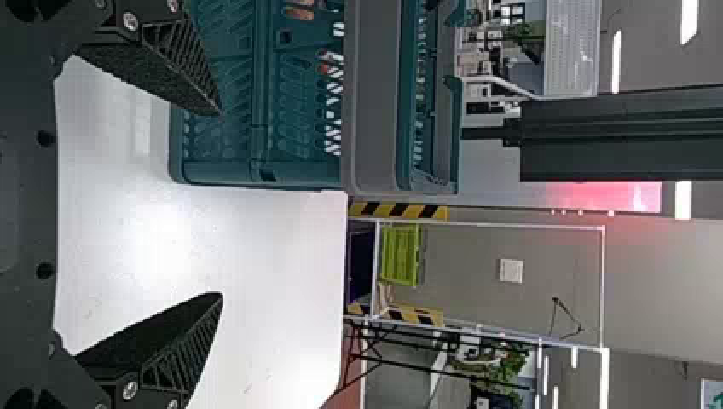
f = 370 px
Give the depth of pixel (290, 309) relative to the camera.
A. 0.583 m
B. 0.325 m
A.
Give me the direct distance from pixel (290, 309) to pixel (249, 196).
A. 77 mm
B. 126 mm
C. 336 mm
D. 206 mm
D.
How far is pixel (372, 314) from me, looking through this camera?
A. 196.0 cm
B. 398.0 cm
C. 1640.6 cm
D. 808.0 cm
A.
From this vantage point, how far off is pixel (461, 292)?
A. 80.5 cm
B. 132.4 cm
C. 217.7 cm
C.
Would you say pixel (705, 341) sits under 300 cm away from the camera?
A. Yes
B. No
A.
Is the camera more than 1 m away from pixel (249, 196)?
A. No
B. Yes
A.
